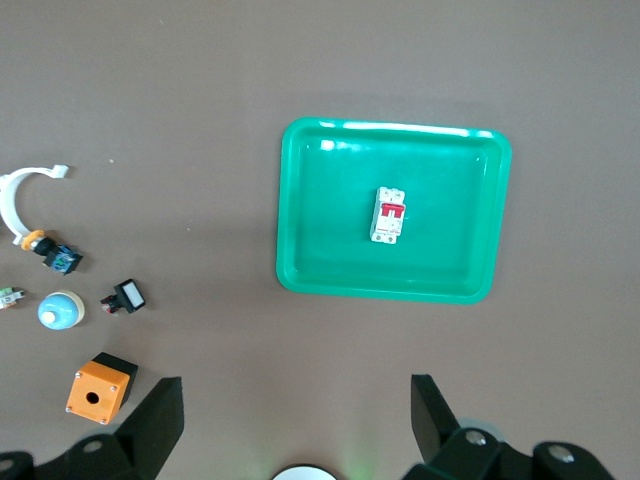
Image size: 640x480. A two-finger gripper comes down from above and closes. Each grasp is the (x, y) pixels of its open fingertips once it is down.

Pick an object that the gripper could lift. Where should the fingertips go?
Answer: [[368, 212], [406, 218]]

